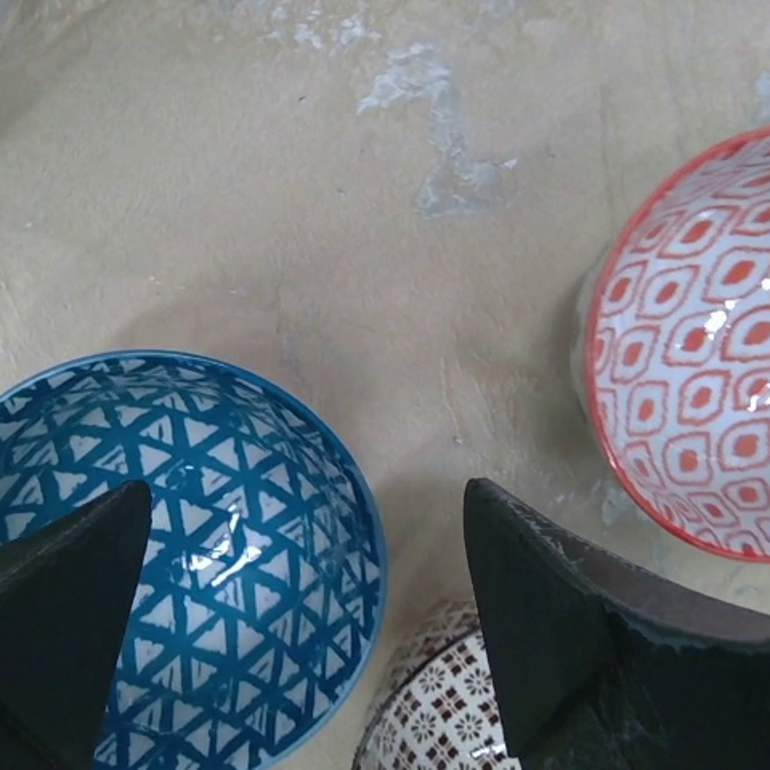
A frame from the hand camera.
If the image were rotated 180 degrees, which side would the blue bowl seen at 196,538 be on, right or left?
Right.
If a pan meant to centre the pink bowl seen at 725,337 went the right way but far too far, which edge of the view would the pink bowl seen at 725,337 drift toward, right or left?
Left.
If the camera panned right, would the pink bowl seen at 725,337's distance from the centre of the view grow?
No.
